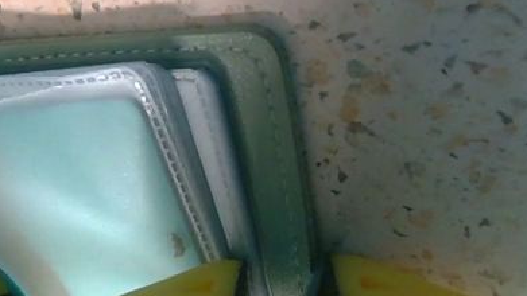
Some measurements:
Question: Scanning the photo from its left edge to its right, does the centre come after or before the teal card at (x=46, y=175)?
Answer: After

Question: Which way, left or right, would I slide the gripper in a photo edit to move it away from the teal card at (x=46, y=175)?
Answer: Right

